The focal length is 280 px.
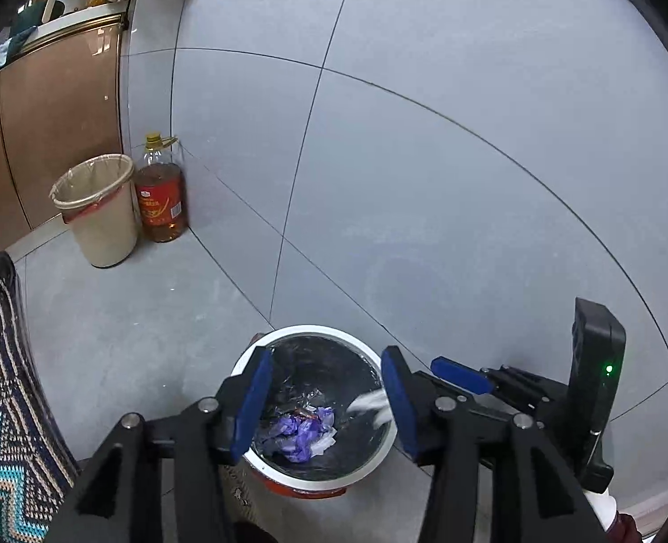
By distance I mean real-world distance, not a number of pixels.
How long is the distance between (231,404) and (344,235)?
1.101ft

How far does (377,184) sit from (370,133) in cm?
6.3

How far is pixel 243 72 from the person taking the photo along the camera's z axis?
14.73 inches

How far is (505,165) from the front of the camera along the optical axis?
0.208m

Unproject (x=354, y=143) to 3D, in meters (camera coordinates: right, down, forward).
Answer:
(0.026, -0.158, 0.313)

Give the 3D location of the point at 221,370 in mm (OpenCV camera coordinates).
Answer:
(-270, 236, 590)

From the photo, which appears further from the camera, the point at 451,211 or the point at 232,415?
the point at 451,211

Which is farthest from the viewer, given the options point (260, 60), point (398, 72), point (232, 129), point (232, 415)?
point (232, 129)

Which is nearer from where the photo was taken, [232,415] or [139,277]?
[232,415]

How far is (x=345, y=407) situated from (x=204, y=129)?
0.688 metres

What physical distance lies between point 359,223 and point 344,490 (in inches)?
14.82

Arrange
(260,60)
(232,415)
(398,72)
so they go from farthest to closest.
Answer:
(260,60) → (398,72) → (232,415)

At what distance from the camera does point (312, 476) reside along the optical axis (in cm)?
29.3

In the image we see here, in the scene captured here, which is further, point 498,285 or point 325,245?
point 325,245

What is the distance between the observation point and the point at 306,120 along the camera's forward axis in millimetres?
342

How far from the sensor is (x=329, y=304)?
0.493 metres

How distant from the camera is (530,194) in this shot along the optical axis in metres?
0.202

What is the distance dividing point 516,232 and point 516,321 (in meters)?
0.105

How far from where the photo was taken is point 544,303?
229 millimetres

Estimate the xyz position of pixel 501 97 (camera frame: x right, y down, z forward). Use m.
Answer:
(0.154, -0.160, 0.179)

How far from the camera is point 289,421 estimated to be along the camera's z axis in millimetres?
456

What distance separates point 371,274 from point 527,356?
0.246 metres

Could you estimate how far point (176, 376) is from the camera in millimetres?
540
